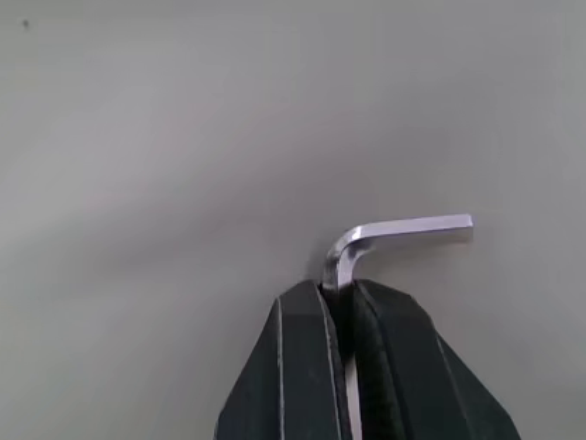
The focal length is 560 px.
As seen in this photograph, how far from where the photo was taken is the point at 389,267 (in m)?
0.10

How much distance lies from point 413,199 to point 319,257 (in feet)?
0.07

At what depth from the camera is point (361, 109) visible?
10.6 centimetres

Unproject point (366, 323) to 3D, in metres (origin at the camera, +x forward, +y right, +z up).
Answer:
(0.080, 0.011, -0.015)

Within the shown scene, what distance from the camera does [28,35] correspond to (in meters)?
0.10

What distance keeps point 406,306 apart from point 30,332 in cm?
6.5

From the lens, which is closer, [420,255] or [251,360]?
[251,360]

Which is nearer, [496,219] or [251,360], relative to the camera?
[251,360]

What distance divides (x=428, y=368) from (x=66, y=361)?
2.49 inches

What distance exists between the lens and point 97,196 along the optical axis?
0.10 metres

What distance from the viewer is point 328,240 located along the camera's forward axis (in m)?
0.10

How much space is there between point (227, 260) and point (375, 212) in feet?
0.09

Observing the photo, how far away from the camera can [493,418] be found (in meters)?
0.07

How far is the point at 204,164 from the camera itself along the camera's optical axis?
0.337 feet

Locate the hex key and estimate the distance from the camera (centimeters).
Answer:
[397,230], 10.2 centimeters

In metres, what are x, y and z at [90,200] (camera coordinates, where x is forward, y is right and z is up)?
(0.100, -0.037, 0.003)

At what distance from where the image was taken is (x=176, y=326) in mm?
98
